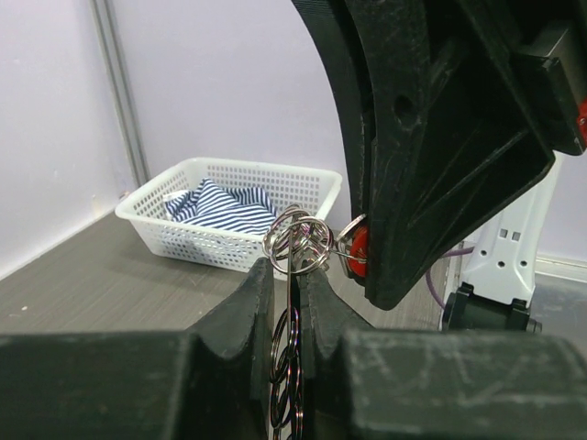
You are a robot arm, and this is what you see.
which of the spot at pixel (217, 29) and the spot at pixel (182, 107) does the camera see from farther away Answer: The spot at pixel (182, 107)
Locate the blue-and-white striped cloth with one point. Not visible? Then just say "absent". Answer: (224, 206)
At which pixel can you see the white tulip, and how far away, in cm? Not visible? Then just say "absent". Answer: absent
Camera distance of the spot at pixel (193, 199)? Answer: 78.8 centimetres
